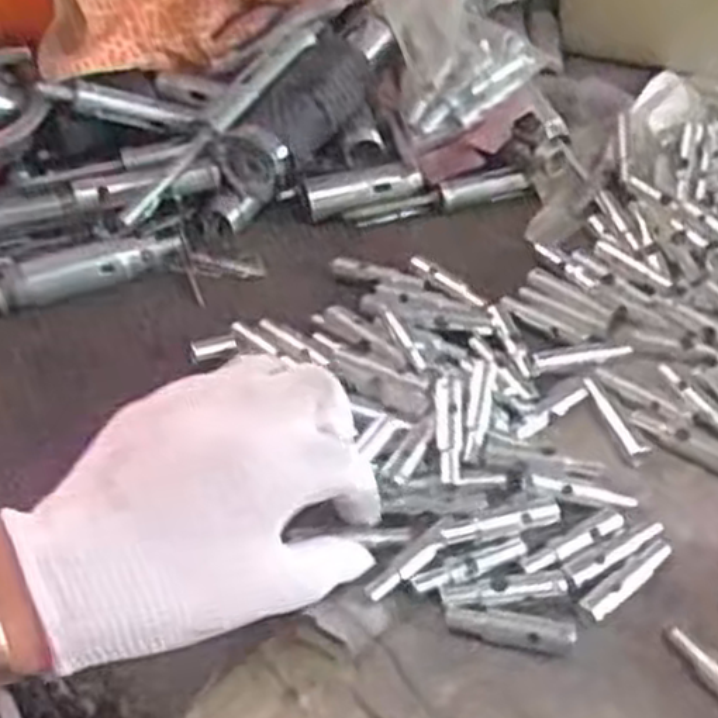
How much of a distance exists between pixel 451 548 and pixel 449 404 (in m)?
0.069

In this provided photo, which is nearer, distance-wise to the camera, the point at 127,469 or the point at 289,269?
the point at 127,469

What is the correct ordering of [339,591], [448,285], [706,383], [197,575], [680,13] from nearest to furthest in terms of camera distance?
1. [197,575]
2. [339,591]
3. [706,383]
4. [448,285]
5. [680,13]

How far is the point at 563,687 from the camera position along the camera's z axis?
418 mm

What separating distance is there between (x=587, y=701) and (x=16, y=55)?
469 millimetres

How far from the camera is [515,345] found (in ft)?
1.804

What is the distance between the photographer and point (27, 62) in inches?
24.57

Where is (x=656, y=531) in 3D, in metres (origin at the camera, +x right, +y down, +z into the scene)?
(0.128, 0.074, 0.467)

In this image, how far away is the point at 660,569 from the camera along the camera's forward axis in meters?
0.455

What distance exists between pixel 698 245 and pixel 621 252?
0.134ft

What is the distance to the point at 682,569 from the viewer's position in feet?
1.495

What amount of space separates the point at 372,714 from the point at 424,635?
0.131 feet

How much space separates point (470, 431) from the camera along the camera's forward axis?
0.492 metres

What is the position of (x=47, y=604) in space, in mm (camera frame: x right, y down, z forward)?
(-106, 83, 381)

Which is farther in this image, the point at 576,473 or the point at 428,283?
the point at 428,283

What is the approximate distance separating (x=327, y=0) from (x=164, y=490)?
37.5 centimetres

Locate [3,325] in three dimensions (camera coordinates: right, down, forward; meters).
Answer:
(-0.189, -0.018, 0.588)

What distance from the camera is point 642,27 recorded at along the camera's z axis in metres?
0.728

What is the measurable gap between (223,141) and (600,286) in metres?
0.220

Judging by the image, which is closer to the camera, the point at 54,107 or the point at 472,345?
the point at 472,345

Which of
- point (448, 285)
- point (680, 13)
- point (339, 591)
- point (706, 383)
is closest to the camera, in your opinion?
point (339, 591)

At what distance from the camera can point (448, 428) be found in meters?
0.491

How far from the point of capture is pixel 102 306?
0.597 meters
